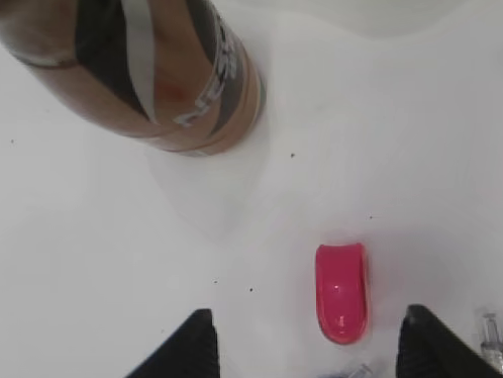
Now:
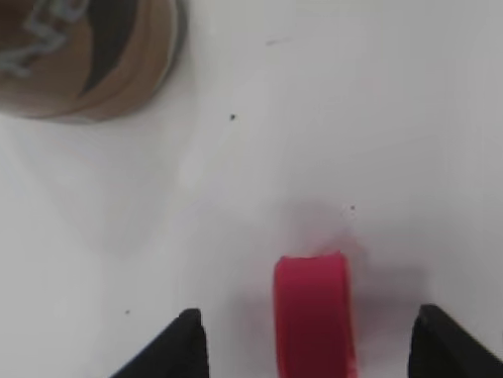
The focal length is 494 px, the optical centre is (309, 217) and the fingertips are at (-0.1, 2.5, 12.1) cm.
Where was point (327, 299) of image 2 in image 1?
[349, 275]
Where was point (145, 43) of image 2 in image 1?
[244, 109]
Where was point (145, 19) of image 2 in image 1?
[245, 97]
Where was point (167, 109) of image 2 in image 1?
[251, 148]
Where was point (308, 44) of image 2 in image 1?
[343, 107]
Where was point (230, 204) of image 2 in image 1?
[288, 209]
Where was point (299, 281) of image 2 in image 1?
[331, 262]
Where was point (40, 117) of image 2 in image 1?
[175, 151]
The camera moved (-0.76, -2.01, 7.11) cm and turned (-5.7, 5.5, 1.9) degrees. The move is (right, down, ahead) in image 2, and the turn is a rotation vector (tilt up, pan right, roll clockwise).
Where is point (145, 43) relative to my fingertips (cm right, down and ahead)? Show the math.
In image 1: (244, 109)
Lens distortion: small
With the camera's turn undone = (244, 109) rotated by (5.7, -5.5, -1.9) degrees = (188, 57)
Parallax in x = 188 - 145 = 43 px
Pixels from centre = 188 - 309 = -121 px
Depth = (focal length * move right - pixels from centre * move ahead) / parallax = (494 * (-0.76) - (-121) * 7.11) / 43 = (-375.44 - (-860.31)) / 43 = 484.87 / 43 = 11.3 cm
Right of the camera = (x - centre x) * depth / focal length = (145 - 309) * 11.3 / 494 = -3.8 cm
Down from the camera = (y - centre y) * depth / focal length = (43 - 217) * 11.3 / 494 = -4.0 cm
Offset = (right, down, depth) - fingertips = (-3.8, -4.0, 11.3) - (-0.1, 2.5, 12.1) = (-3.7, -6.5, -0.8) cm
Is that point where the fingertips would close? no
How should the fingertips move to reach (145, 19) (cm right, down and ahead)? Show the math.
In image 1: (245, 97)
Lens distortion: small
With the camera's turn undone = (245, 97) rotated by (5.7, -5.5, -1.9) degrees = (188, 44)
Parallax in x = 188 - 145 = 43 px
Pixels from centre = 188 - 309 = -121 px
Depth = (focal length * move right - pixels from centre * move ahead) / parallax = (494 * (-0.76) - (-121) * 7.11) / 43 = (-375.44 - (-860.31)) / 43 = 484.87 / 43 = 11.3 cm
Right of the camera = (x - centre x) * depth / focal length = (145 - 309) * 11.3 / 494 = -3.8 cm
Down from the camera = (y - centre y) * depth / focal length = (19 - 217) * 11.3 / 494 = -4.5 cm
Offset = (right, down, depth) - fingertips = (-3.8, -4.5, 11.3) - (-0.1, 2.5, 12.1) = (-3.7, -7.0, -0.8) cm
Is that point where the fingertips would close? no
